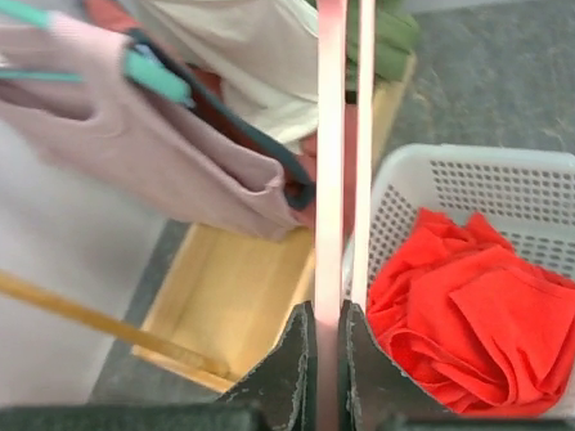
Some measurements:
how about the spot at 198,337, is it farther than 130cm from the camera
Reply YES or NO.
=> NO
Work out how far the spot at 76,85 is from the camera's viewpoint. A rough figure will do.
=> 42cm
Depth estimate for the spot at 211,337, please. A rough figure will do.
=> 72cm
